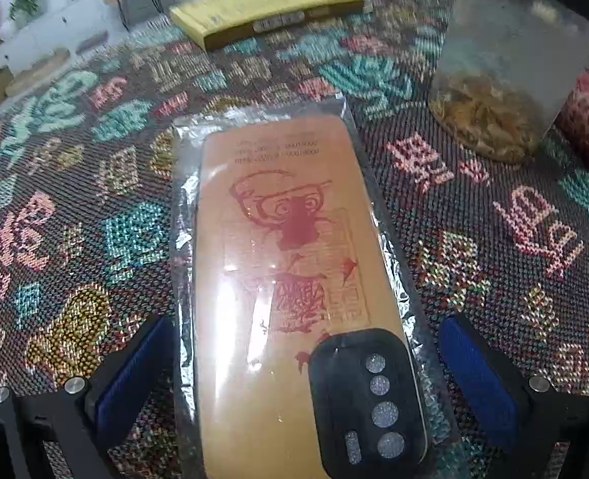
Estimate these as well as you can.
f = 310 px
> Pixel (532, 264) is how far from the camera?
About 0.114 m.
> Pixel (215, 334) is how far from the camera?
About 0.096 m.
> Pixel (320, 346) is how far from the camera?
About 0.093 m.
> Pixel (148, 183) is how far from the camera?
About 0.146 m.
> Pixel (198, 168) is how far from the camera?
About 0.135 m.
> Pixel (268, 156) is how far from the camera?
About 0.135 m.
